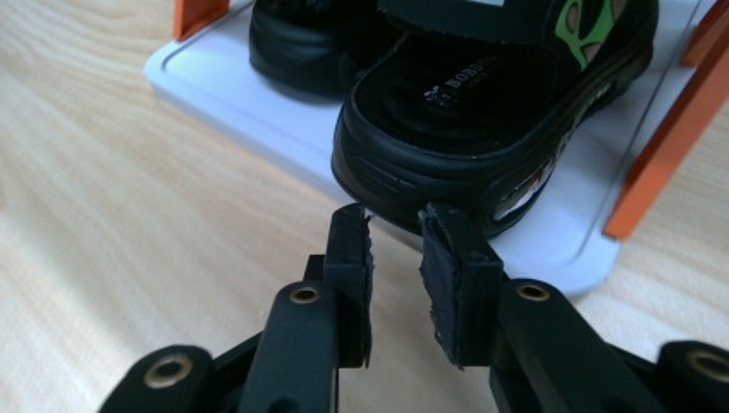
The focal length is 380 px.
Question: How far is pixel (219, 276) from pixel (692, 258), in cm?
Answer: 16.9 cm

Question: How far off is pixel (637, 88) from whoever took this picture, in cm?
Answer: 16.4 cm

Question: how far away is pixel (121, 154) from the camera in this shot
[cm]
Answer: 18.2 cm

